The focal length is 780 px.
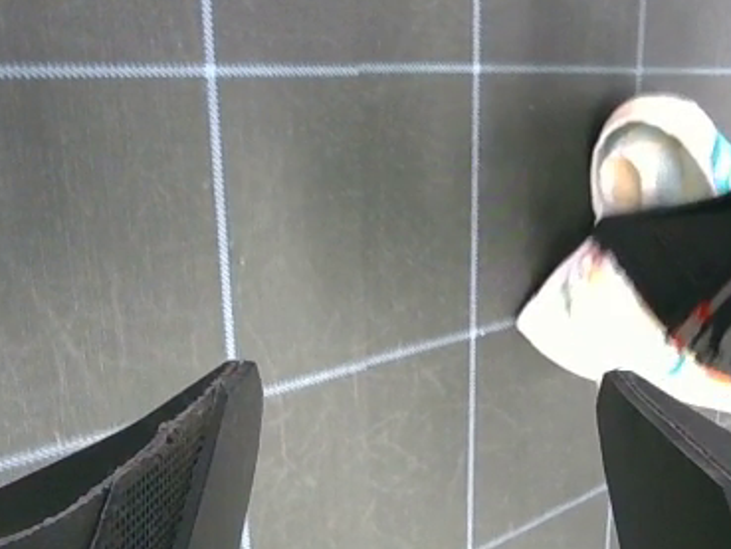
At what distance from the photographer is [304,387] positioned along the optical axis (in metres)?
0.285

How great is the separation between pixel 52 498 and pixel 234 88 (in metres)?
0.182

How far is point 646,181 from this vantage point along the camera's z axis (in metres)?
0.353

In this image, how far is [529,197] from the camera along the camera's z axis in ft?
1.090

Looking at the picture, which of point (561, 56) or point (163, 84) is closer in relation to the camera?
point (163, 84)

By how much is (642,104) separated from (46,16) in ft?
0.822

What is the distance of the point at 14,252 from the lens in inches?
8.74

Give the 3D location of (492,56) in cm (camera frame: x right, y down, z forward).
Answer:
(5.0, -8.6, 30.6)

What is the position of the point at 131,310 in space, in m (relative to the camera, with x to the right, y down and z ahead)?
(-0.070, 0.011, 0.243)

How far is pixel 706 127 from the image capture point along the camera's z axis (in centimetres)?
35.8

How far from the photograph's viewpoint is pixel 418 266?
11.99 inches

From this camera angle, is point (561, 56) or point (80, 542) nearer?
point (80, 542)

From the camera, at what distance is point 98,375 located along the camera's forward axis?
0.792ft

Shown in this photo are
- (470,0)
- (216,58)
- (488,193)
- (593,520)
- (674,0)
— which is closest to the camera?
(216,58)

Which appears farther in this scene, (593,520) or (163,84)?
(593,520)

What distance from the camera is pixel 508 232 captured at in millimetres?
329

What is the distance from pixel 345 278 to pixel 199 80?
8.6cm

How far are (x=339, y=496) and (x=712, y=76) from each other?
0.285 m

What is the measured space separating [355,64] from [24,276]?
12.5 centimetres

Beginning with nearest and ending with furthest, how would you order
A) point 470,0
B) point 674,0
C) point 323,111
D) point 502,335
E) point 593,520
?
point 323,111 < point 470,0 < point 502,335 < point 674,0 < point 593,520

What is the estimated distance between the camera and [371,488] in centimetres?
31.2

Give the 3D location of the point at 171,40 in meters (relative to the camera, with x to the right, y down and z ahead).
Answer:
(-0.056, -0.068, 0.235)

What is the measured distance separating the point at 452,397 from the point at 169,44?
179 millimetres
